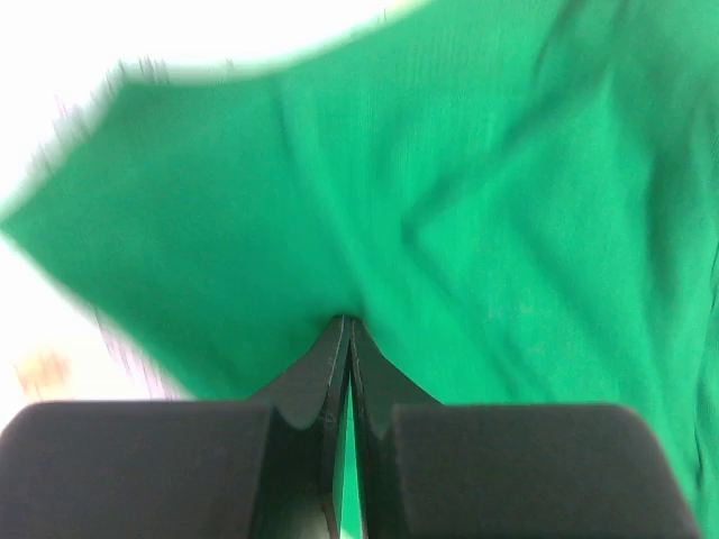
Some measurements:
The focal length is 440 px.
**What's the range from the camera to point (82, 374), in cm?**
Roughly 14.8 centimetres from the viewpoint.

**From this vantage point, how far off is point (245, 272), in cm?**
I'd say 14.8 centimetres.

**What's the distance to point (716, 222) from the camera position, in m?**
0.168 metres.

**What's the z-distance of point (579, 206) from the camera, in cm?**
16.6 centimetres.

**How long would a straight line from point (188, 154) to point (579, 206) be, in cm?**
Just about 14.1 centimetres.

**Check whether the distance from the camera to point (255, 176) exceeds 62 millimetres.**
yes

